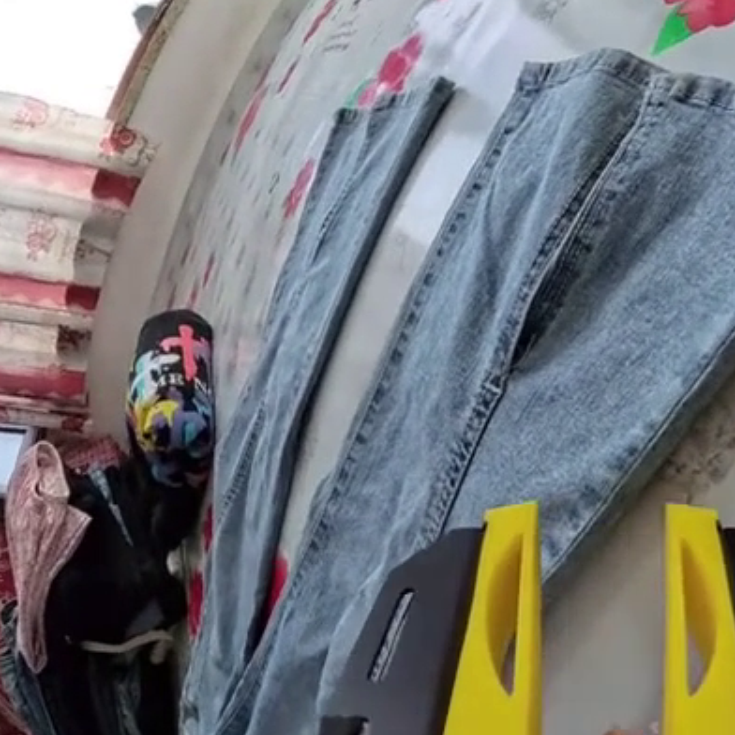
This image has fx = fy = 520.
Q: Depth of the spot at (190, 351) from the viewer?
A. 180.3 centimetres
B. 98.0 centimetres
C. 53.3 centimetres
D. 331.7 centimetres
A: B.
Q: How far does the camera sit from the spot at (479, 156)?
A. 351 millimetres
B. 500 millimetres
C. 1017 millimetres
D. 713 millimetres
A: A.
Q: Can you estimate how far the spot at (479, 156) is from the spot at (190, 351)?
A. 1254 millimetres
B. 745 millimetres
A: B.
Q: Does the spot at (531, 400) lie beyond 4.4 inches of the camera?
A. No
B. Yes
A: B.
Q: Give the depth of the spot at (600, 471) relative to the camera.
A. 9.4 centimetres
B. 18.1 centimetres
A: B.
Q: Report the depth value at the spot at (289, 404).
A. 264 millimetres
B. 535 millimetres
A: B.
